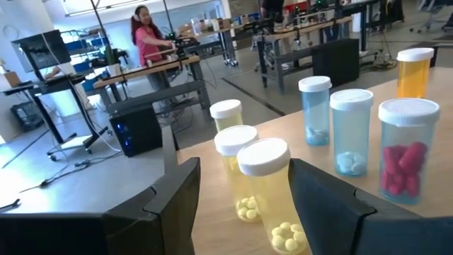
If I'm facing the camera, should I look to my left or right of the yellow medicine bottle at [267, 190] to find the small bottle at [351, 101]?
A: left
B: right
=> A
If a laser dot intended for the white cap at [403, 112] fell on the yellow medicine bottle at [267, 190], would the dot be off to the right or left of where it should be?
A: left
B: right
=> A
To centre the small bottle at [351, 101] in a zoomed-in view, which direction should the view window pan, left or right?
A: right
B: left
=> A
